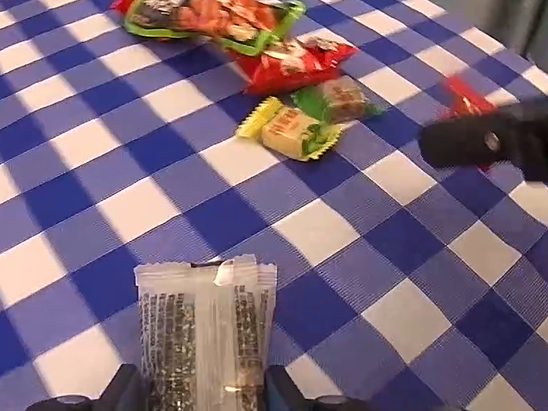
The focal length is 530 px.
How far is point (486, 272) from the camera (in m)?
0.209
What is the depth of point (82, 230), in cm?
22.9
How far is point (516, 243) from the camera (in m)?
0.218
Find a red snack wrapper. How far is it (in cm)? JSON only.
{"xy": [290, 65], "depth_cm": 26.5}
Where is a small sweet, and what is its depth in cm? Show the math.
Location: (282, 128)
Edge pixels: (250, 113), (327, 149)
Size in pixels = sqrt((327 - 250)^2 + (149 - 113)^2) = 85 px
Real size: about 4.3 cm
Distance from the camera = focal length * real size / size in pixels = 530 * 4.3 / 85 = 26.8 cm
